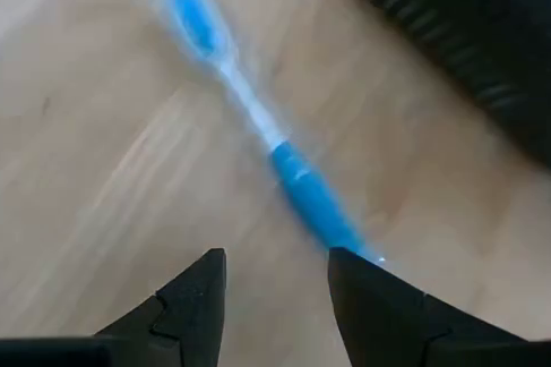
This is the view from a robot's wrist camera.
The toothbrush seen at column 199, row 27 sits 8.3 cm from the gripper's fingertips.
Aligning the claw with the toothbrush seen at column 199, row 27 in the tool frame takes 2.5 cm to the left and 6.7 cm up.
